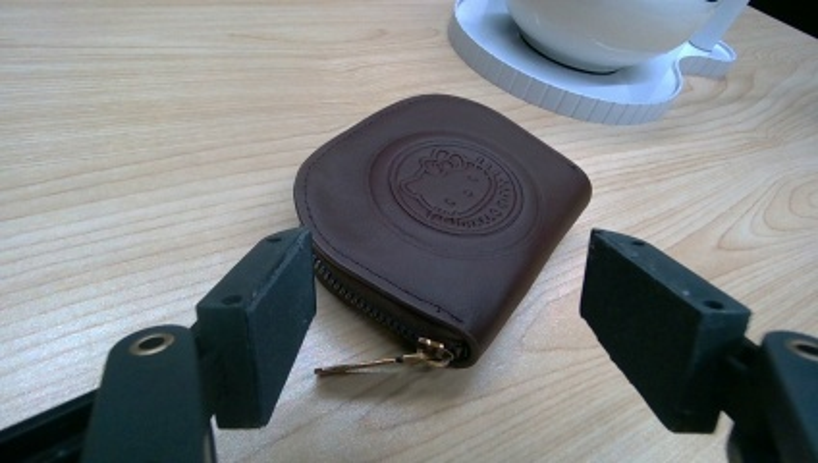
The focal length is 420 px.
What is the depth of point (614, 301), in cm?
8.8
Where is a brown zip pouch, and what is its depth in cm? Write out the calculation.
Position in the image: (440, 201)
Edge pixels: (316, 151), (524, 295)
Size in pixels = √((524 - 316)² + (295 - 151)²) = 253 px
Physical size ≈ 8.6 cm
Depth = focal length · physical size / size in pixels = 420 · 8.6 / 253 = 14.3 cm
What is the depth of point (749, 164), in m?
0.261
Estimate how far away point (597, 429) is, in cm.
13.1
